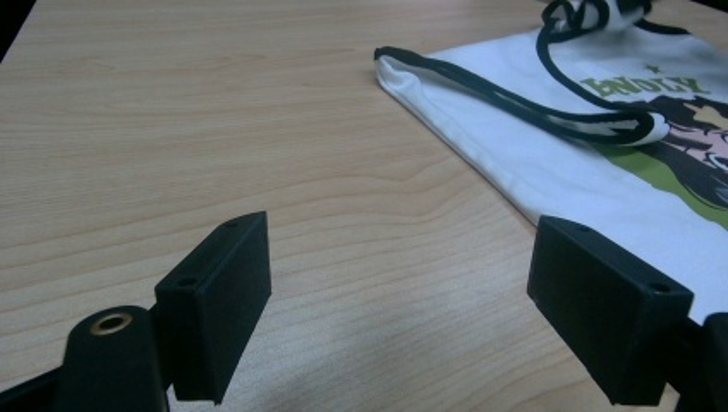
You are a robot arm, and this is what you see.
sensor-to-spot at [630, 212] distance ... 7.2 inches
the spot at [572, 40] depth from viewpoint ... 13.5 inches
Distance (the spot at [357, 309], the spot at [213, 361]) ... 2.8 inches
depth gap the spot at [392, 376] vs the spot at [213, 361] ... 2.0 inches
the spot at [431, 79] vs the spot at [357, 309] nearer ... the spot at [357, 309]
